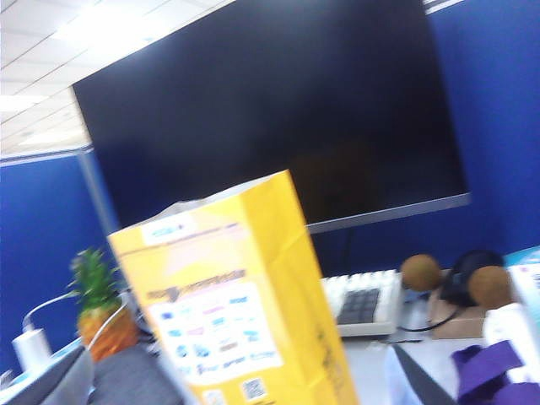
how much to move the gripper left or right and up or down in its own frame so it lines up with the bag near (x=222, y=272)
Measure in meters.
It's 0.042 m left and 0.151 m down.
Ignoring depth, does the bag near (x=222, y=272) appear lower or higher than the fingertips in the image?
The bag near (x=222, y=272) is higher in the image.
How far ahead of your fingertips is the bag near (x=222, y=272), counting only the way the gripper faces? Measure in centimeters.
That'd be 19.6 cm.
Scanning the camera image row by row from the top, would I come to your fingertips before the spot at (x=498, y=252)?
No.
